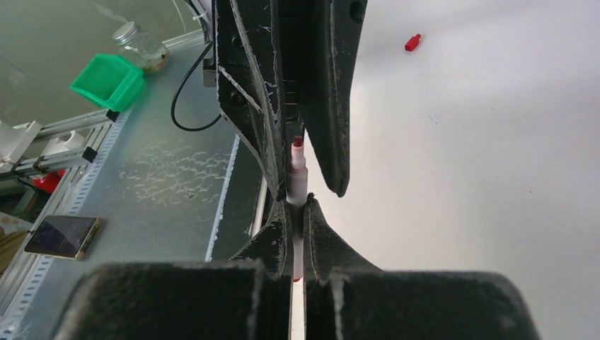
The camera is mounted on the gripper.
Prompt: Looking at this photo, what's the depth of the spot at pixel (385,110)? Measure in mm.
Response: Looks like 468 millimetres.

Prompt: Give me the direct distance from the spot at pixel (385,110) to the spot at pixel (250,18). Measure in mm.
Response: Looks like 378 millimetres.

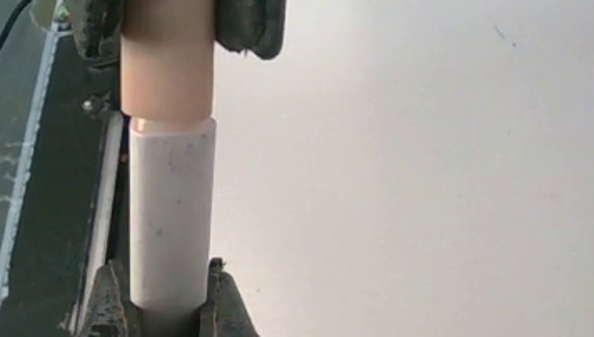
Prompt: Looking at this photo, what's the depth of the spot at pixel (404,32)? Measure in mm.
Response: Looks like 463 millimetres.

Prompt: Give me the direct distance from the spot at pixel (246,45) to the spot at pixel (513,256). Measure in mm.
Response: Looks like 302 millimetres.

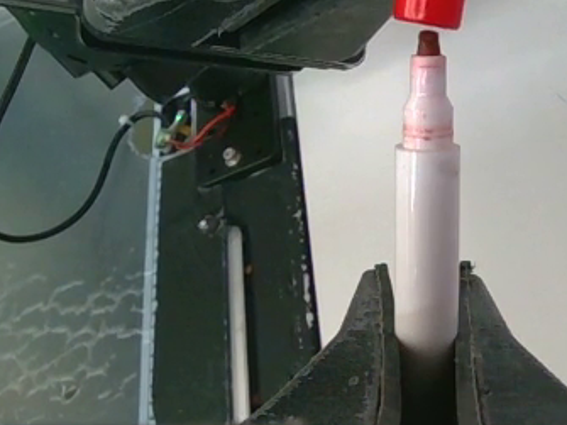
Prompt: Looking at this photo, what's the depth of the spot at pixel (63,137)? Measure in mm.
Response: Looks like 707 millimetres.

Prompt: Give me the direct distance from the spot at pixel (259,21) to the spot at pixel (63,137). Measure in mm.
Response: Looks like 598 millimetres.

